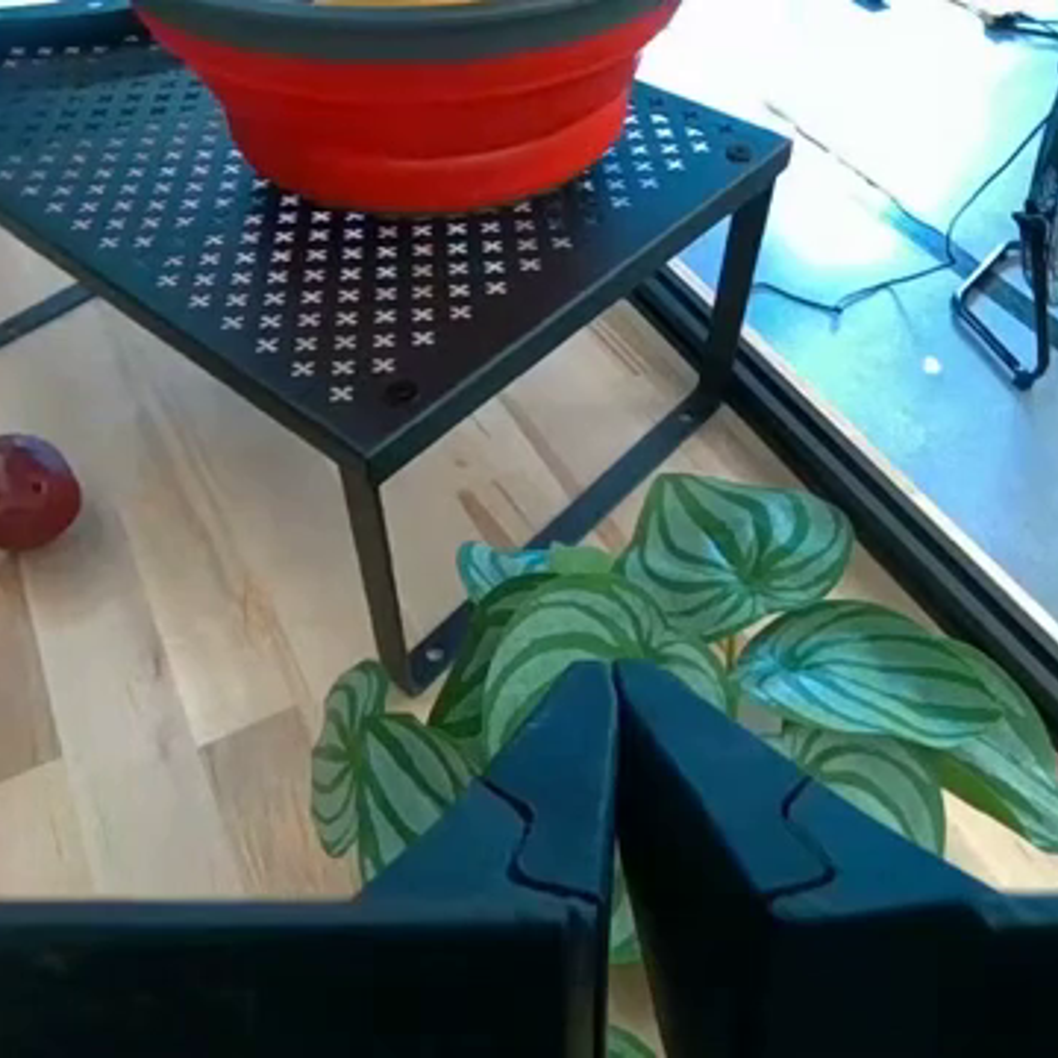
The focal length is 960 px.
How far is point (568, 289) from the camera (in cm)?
29.7
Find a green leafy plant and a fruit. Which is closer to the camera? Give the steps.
Green leafy plant: at (871, 695), depth ≈ 21.1 cm
Fruit: at (16, 483), depth ≈ 37.8 cm
Compare the depths: 21.1 < 37.8
Closer: green leafy plant
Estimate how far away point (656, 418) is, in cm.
45.8
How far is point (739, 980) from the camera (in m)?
0.063
